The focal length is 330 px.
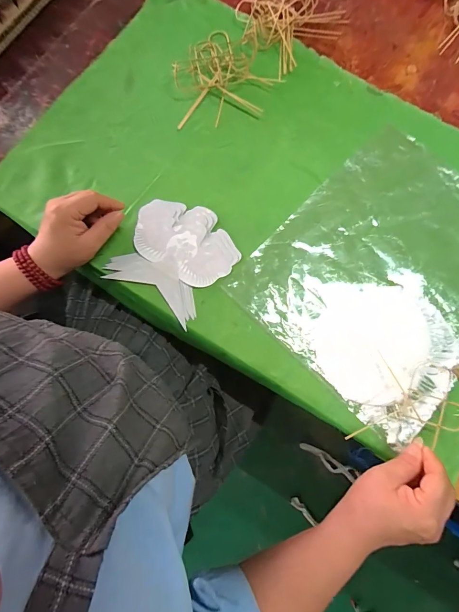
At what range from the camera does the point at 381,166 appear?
45.0 centimetres

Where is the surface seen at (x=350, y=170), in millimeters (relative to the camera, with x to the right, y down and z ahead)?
(167, -188, 450)

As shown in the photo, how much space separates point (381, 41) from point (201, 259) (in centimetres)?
44.9

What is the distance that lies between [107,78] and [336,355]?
0.504m

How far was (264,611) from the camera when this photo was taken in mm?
313

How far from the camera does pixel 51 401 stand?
24.5 cm

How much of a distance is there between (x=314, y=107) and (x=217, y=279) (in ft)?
0.967

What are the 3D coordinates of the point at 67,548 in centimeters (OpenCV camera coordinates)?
(-9.4, 14.1, 19.1)

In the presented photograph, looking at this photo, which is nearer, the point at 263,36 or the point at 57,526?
the point at 57,526

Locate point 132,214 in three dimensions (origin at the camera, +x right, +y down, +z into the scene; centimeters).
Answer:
(-12.9, -12.2, 43.4)

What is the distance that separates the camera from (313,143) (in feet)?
1.509

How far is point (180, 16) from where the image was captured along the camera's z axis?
0.480 m

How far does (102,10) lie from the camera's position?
0.504 meters

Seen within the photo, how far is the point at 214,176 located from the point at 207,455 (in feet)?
1.254

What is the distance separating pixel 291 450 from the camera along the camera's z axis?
3.369ft

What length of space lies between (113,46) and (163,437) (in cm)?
55.2

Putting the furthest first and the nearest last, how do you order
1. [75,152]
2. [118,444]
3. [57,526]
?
[75,152], [118,444], [57,526]

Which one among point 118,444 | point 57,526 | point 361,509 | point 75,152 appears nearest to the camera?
point 57,526

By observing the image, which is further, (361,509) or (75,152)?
(75,152)

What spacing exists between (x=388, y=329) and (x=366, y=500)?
0.194 metres

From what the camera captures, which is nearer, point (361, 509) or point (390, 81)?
point (361, 509)

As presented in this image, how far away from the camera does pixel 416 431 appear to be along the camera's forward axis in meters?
0.383

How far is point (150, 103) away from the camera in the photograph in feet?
1.527
